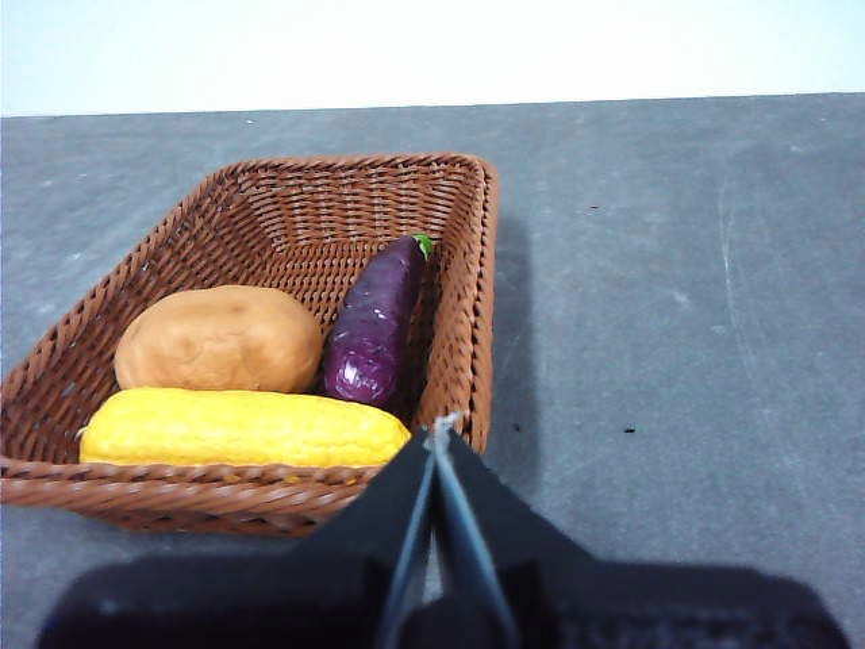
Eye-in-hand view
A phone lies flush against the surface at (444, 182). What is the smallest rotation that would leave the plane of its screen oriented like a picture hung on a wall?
23 deg
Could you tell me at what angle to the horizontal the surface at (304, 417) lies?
7 deg
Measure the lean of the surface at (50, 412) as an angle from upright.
16 deg
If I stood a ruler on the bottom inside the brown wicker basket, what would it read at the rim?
0.056 metres
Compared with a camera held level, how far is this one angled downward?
36 deg
